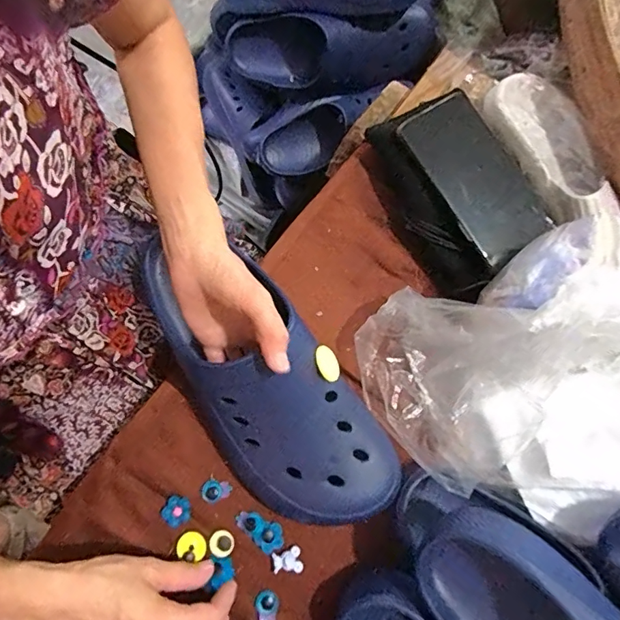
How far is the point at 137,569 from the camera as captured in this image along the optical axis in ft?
1.14

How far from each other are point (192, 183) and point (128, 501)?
0.935ft

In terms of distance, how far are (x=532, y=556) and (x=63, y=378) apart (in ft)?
1.38

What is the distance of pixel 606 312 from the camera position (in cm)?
35.4

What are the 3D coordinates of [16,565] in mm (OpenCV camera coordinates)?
(-208, 180, 318)

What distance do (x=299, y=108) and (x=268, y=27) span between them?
0.13 metres

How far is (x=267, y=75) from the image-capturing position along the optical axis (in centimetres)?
74.3

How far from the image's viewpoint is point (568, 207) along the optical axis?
465 mm

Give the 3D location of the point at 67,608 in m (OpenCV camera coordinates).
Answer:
(-0.167, 0.204, 0.313)

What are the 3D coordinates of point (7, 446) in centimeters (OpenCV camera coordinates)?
(-31.1, 14.0, 45.4)

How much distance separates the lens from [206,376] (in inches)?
14.61

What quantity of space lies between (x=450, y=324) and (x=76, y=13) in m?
0.35

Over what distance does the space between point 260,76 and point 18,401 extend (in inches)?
23.72

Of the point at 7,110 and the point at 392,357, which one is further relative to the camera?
the point at 392,357

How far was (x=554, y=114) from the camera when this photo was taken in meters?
0.50

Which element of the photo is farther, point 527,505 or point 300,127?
point 300,127

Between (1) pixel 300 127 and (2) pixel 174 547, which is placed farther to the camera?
(1) pixel 300 127

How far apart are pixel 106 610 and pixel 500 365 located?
34.1 centimetres

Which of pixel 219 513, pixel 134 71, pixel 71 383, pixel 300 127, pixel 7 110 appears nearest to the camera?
pixel 7 110

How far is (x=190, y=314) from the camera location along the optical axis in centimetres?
37.4

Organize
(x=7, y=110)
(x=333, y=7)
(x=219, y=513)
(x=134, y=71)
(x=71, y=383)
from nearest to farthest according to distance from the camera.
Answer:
(x=7, y=110)
(x=134, y=71)
(x=219, y=513)
(x=71, y=383)
(x=333, y=7)

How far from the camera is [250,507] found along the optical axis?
0.42 metres

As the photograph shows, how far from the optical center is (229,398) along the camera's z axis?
37.4cm
